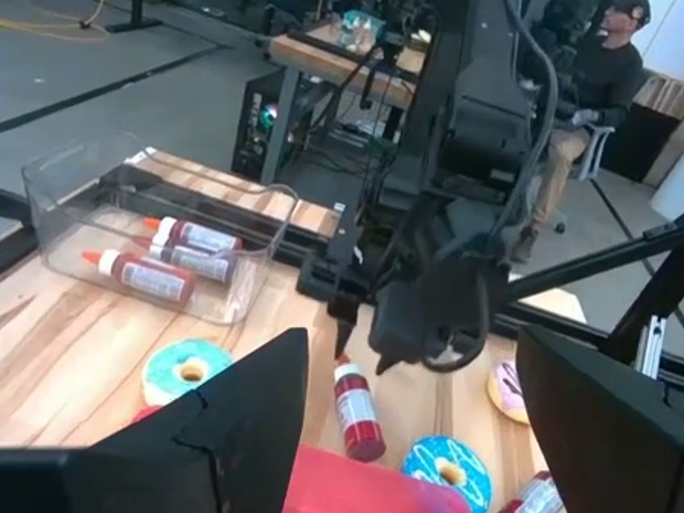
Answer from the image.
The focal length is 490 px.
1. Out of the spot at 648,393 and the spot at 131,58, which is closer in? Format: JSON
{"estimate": "spot at 648,393"}
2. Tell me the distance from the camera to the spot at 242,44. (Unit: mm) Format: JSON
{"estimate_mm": 4845}
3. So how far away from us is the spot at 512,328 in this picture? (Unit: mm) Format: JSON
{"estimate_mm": 663}
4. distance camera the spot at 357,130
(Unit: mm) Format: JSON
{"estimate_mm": 3046}
